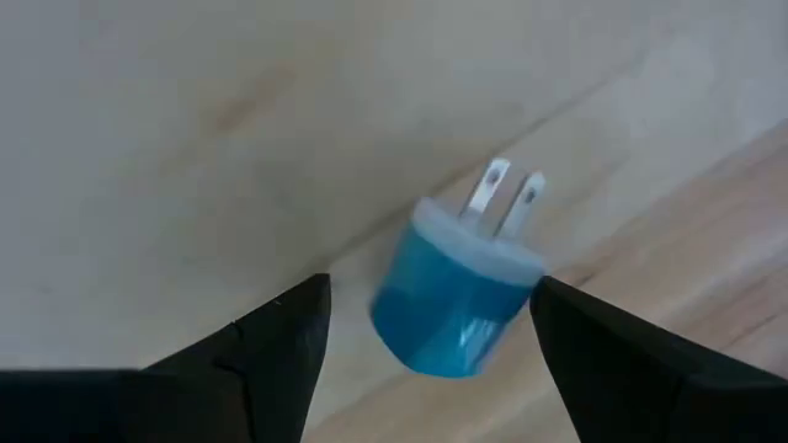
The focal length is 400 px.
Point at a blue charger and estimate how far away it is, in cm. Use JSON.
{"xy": [463, 276], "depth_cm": 9.7}
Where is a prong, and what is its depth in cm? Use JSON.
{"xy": [496, 170], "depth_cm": 11.1}
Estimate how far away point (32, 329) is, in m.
0.101
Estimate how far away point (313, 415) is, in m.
0.128
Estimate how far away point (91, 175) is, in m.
0.092
